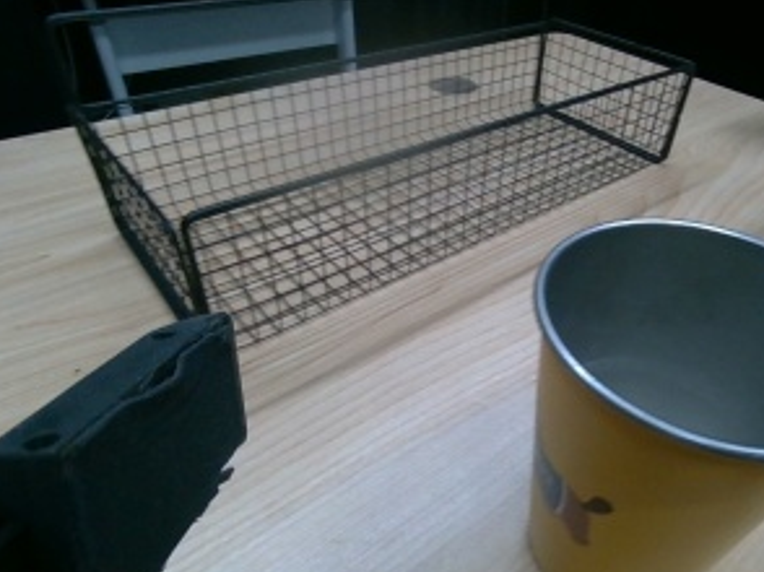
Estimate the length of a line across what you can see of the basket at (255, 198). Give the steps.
Actual span: about 43.2 cm
Opposite edges: (120, 230), (670, 135)
Span in pixels = sqrt((670 - 120)^2 + (230 - 135)^2) = 558 px
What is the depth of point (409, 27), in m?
2.301
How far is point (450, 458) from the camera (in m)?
0.235
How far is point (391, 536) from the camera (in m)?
0.208
